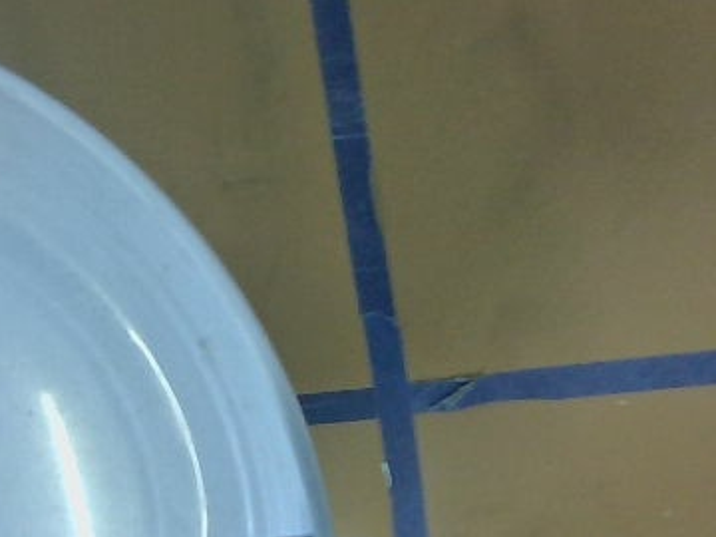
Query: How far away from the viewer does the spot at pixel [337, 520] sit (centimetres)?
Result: 27.6 centimetres
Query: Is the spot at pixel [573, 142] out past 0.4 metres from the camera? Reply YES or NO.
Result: NO
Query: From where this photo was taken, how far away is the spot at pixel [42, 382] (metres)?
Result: 0.200 metres
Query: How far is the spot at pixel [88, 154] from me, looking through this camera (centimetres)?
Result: 18.5 centimetres
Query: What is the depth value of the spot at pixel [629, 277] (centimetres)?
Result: 25.5 centimetres
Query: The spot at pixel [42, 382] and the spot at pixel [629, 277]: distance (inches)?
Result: 6.1 inches
